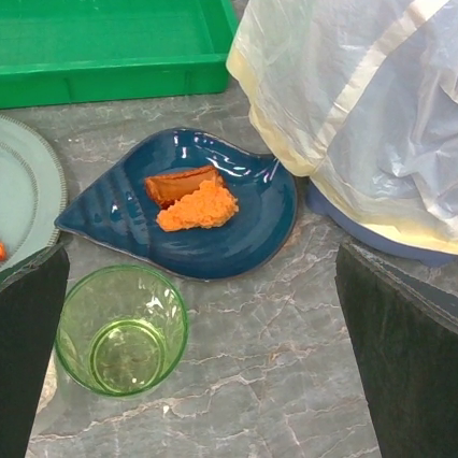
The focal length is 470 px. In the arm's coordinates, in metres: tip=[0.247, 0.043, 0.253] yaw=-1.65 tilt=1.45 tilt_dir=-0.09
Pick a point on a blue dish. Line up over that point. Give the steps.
Blue dish: at (110, 215)
Where the gripper would land: (179, 367)
Offset right in the picture ≈ -0.064 m
Offset up in the picture ≈ 0.144 m
Picture right, in the arm's axes = (cos(yaw), sin(yaw)) = (cos(-1.65), sin(-1.65)) = (-0.079, -0.997)
Picture up, in the arm's axes = (-sin(yaw), cos(yaw)) = (0.997, -0.079)
Move = offset right × picture right + offset up × picture up = -0.064 × (-0.079, -0.997) + 0.144 × (0.997, -0.079) = (0.149, 0.052) m
Target = tip + move = (0.247, 0.043) + (0.149, 0.052) = (0.396, 0.095) m
Distance to move = √(0.149² + 0.052²) = 0.158 m
Lined up to begin with (within 0.02 m)? 0.158 ≥ 0.02, so no
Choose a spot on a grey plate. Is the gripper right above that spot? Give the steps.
Grey plate: at (11, 204)
Where the gripper would land: (179, 367)
Offset right in the picture ≈ -0.154 m
Offset up in the picture ≈ 0.155 m
Picture right, in the arm's axes = (cos(yaw), sin(yaw)) = (cos(-1.65), sin(-1.65)) = (-0.079, -0.997)
Picture up, in the arm's axes = (-sin(yaw), cos(yaw)) = (0.997, -0.079)
Move = offset right × picture right + offset up × picture up = -0.154 × (-0.079, -0.997) + 0.155 × (0.997, -0.079) = (0.167, 0.141) m
Target = tip + move = (0.247, 0.043) + (0.167, 0.141) = (0.414, 0.184) m
Distance to move = √(0.167² + 0.141²) = 0.219 m
Lined up (within 0.02 m)? 0.219 ≥ 0.02, so no
